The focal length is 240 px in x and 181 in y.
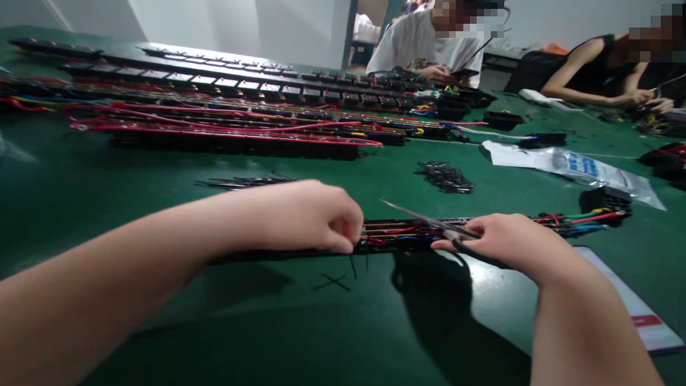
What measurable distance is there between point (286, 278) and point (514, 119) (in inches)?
32.54

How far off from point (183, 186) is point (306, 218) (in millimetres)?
298

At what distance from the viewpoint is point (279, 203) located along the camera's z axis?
15.0cm

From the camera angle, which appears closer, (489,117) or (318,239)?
(318,239)

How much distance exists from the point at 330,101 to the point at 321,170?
0.361 m

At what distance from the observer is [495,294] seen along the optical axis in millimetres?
269

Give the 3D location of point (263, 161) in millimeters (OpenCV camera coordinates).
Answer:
(-147, -76, 455)

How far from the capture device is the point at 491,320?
0.247m

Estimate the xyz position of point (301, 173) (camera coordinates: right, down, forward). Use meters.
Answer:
(-0.074, -0.046, 0.434)

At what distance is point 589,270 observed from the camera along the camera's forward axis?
0.173 meters

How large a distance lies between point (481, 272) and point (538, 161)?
0.460 meters

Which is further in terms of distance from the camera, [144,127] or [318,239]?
[144,127]

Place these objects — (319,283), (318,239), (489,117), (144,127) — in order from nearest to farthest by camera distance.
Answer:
(318,239) → (319,283) → (144,127) → (489,117)

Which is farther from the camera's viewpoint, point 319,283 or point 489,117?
point 489,117

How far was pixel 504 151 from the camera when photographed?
587mm

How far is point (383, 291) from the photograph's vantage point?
0.853ft

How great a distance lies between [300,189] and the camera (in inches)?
6.61

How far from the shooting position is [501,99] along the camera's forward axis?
3.462ft

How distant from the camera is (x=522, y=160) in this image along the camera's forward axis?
559 millimetres

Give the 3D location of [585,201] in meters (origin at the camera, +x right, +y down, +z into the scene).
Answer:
(0.480, 0.022, 0.443)

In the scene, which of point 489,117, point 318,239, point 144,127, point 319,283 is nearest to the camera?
point 318,239

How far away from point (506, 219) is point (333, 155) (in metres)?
0.337

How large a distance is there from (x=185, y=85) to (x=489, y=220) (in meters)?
0.794
